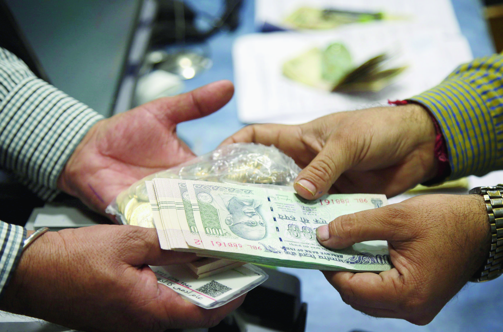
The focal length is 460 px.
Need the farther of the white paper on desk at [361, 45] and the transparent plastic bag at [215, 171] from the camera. white paper on desk
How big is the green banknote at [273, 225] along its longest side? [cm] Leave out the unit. 15.2
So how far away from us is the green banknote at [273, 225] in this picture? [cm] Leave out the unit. 29.4
